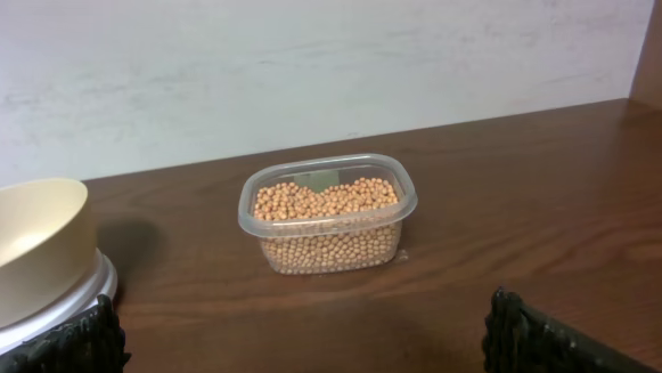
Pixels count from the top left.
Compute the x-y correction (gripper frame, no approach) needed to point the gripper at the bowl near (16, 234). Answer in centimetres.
left: 29.1 and down: 11.4
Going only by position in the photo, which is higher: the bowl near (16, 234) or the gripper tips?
the bowl near (16, 234)
